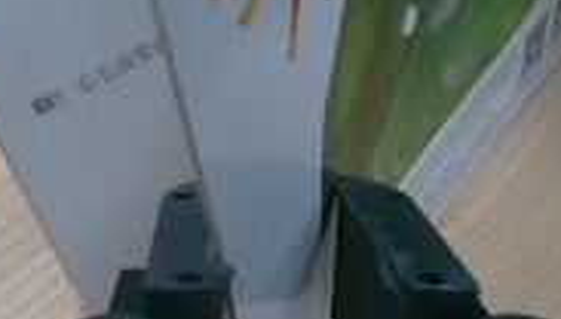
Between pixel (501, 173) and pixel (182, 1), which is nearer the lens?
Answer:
Pixel (182, 1)
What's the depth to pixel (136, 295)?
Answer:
78 mm
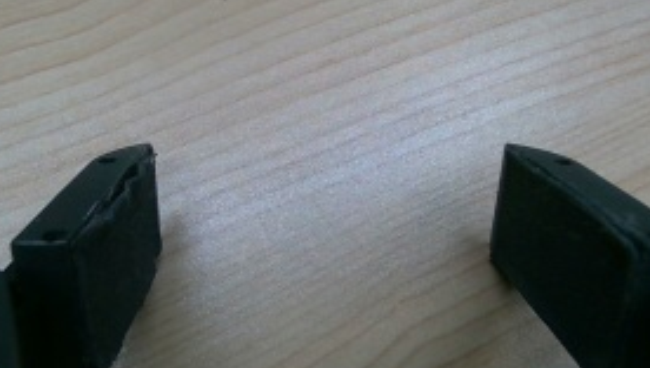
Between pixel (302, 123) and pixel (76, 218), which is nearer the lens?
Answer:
Pixel (76, 218)
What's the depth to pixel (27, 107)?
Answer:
116 mm
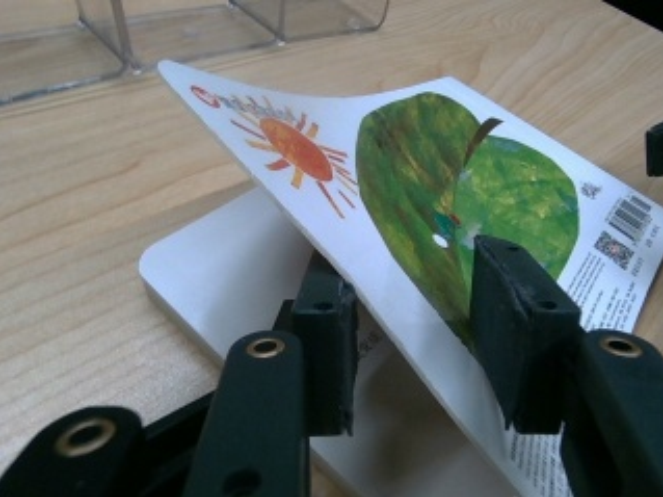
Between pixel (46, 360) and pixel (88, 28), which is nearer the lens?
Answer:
Pixel (46, 360)
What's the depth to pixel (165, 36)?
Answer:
239 mm
